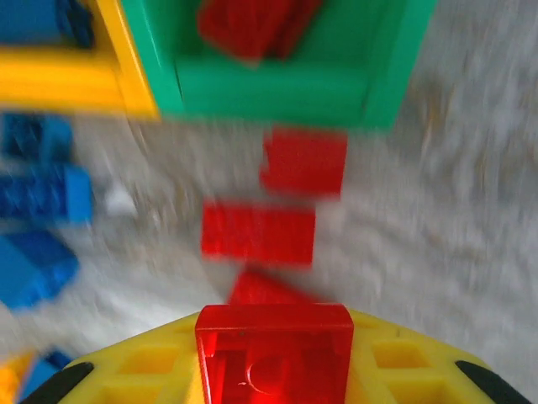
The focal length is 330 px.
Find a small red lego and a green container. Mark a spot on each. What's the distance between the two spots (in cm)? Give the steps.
Small red lego: pixel (275, 353), depth ≈ 6.9 cm
Green container: pixel (345, 77), depth ≈ 14.8 cm
Gap in the image plane ≈ 9.4 cm
Depth gap = 14.8 - 6.9 = 7.9 cm
Distance = sqrt(gap in the image plane^2 + depth gap^2) = sqrt(9.4^2 + 7.9^2) = 12.3 cm
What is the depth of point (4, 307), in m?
0.228
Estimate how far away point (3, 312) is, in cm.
22.9
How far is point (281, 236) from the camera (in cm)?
17.8
